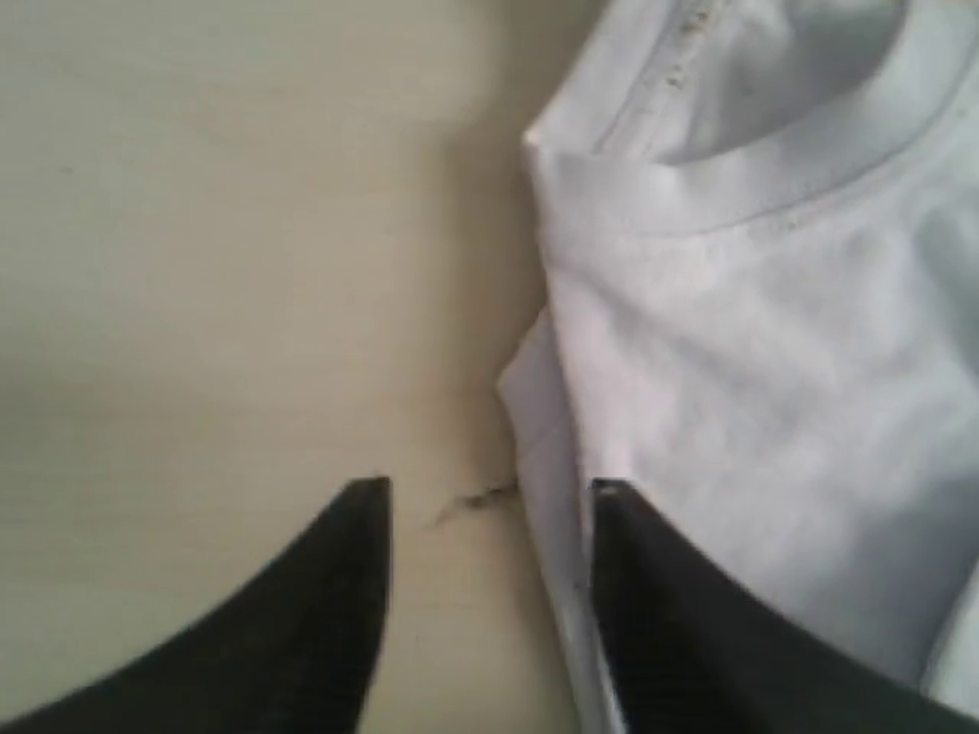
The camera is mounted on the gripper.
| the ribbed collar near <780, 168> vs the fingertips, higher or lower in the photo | Higher. |
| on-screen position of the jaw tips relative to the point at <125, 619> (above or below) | Above. |
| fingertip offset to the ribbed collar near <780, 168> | Right by 7.1 cm; up by 4.4 cm; forward by 8.8 cm. |
